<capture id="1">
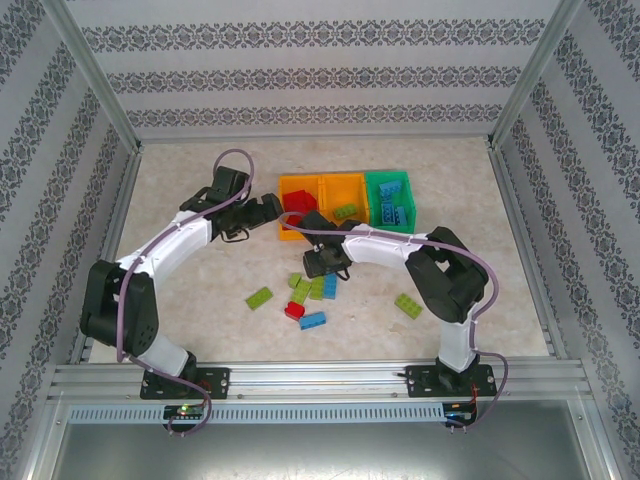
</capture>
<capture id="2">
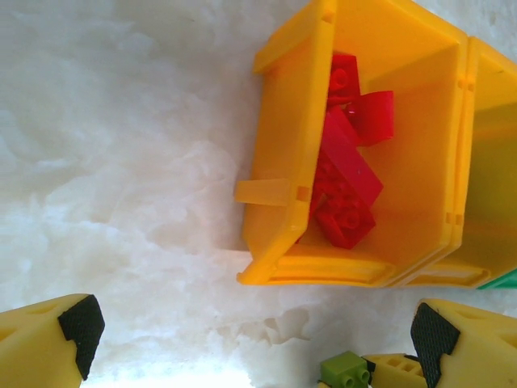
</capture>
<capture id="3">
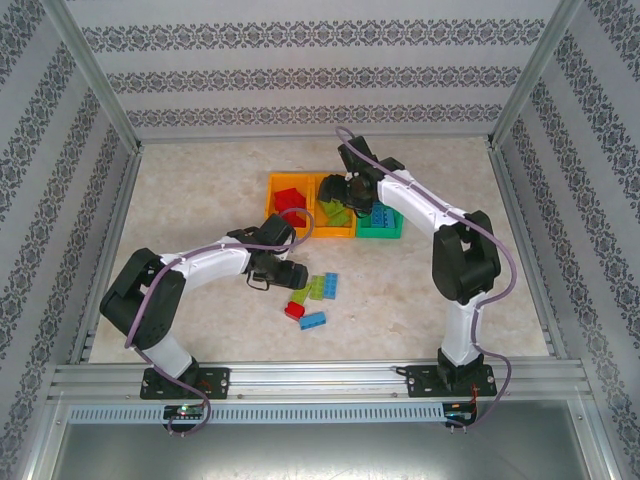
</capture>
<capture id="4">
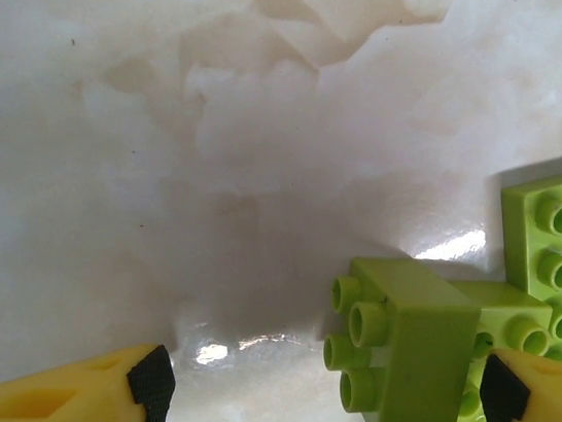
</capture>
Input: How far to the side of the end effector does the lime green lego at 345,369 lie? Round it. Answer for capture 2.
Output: right: 7cm
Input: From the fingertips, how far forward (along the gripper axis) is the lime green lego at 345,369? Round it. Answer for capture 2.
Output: 9cm
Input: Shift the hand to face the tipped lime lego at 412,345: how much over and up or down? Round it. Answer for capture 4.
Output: right: 2cm / up: 1cm
